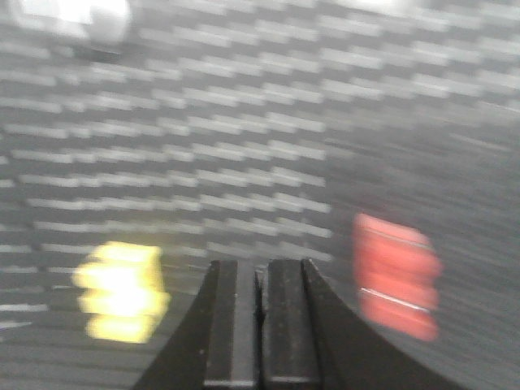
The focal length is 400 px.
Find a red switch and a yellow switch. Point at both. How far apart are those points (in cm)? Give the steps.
Red switch: pixel (396, 277), depth ≈ 23.1 cm
Yellow switch: pixel (123, 291), depth ≈ 23.8 cm
Difference across the image ≈ 15.8 cm
Depth difference = 23.8 − 23.1 = 0.7 cm
Distance = √(difference across the image² + depth difference²) = √(15.8² + 0.7²) = 15.8 cm
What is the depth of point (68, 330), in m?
0.309
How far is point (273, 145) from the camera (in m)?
0.240
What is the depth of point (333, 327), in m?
0.078
